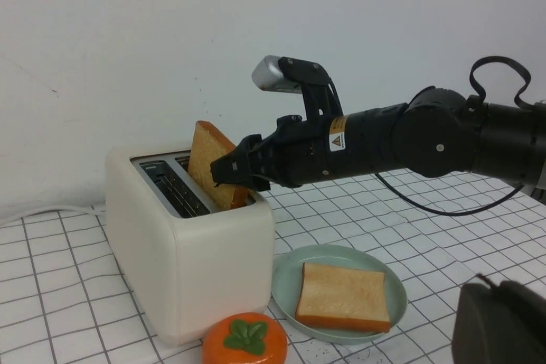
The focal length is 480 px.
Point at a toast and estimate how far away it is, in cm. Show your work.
Location: (341, 302)
Edges: (301, 293), (386, 305)
Size in pixels = sqrt((386 - 301)^2 + (305 - 293)^2) = 86 px
Real size ≈ 10.8 cm
Depth = focal length * real size / size in pixels = 480 * 10.8 / 86 = 60.3 cm
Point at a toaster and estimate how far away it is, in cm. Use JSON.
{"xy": [193, 250], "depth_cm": 46.5}
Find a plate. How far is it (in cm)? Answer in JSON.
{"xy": [325, 254], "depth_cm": 71.0}
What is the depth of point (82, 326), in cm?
54.3
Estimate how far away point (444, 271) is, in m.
0.73
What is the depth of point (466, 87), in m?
1.08
